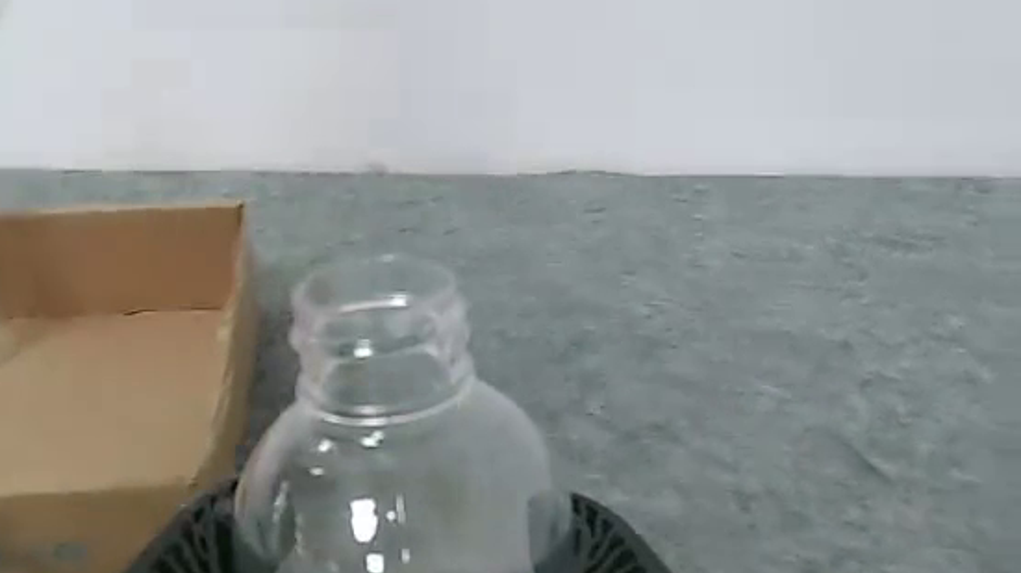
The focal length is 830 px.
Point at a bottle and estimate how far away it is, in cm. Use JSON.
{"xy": [404, 522], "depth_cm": 10.2}
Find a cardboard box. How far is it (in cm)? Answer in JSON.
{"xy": [50, 460], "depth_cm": 34.1}
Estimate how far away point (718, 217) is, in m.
0.441
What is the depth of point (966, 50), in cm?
44.2
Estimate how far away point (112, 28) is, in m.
0.487
